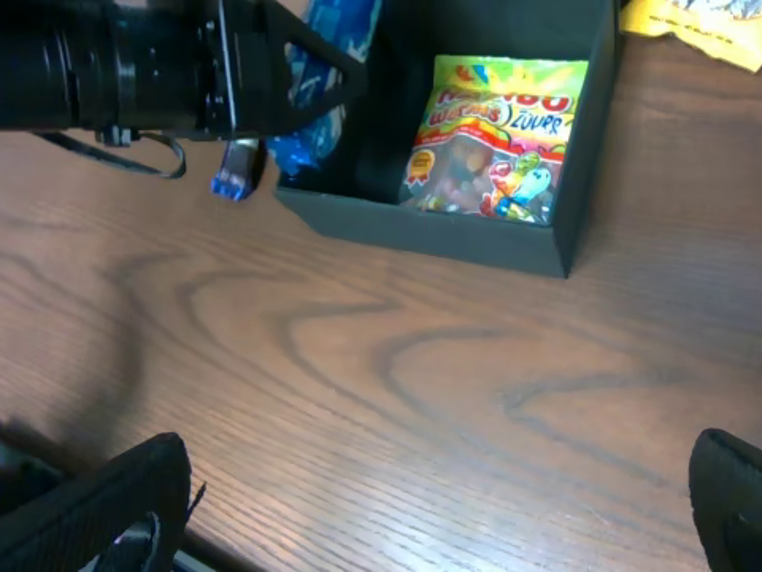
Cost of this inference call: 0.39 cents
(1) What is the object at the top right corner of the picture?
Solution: A yellow packet
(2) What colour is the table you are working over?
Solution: The table is brown.
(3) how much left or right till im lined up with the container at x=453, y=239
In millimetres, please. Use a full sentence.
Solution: Compared with the fingertips, the container at x=453, y=239 sits off to the side by 12 millimetres to the right.
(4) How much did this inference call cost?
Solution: 0.39 cents
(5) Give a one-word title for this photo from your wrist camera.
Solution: Packing
